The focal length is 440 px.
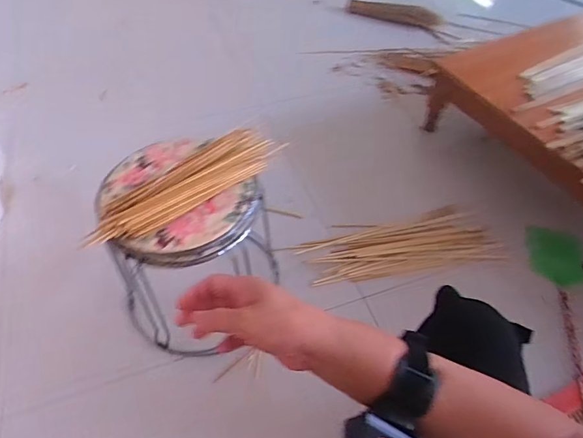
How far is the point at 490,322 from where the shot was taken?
1.669 ft

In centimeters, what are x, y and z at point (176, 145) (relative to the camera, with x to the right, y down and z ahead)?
(-22.7, -14.4, 87.1)

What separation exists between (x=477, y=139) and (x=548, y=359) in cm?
57.3

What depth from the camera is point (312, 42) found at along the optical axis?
1773mm

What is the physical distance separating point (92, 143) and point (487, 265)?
129.6cm

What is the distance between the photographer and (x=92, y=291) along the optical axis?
3.441 feet

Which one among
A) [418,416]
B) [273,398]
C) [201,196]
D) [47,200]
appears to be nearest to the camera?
[418,416]

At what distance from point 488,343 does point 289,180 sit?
1000 millimetres

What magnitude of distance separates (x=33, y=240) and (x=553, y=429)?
1.185 m

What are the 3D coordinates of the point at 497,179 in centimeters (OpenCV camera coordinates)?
(53.1, -10.1, 113.3)

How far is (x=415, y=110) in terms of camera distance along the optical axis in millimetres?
1406

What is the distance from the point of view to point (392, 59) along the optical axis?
5.365 ft

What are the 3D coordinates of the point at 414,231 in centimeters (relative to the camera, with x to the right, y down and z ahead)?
(30.7, 3.1, 109.8)

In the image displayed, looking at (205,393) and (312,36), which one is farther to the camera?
(312,36)

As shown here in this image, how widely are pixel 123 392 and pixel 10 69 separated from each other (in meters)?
1.240

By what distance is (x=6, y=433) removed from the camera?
84.7 centimetres

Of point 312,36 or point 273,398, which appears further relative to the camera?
point 312,36

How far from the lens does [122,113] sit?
5.098ft

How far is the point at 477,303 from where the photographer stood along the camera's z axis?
52.3 centimetres

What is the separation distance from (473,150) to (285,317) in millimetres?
1032

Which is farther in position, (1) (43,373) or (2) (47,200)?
(2) (47,200)

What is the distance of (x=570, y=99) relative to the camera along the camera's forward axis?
3.729 feet

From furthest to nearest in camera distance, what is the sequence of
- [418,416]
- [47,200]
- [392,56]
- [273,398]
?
[392,56] → [47,200] → [273,398] → [418,416]
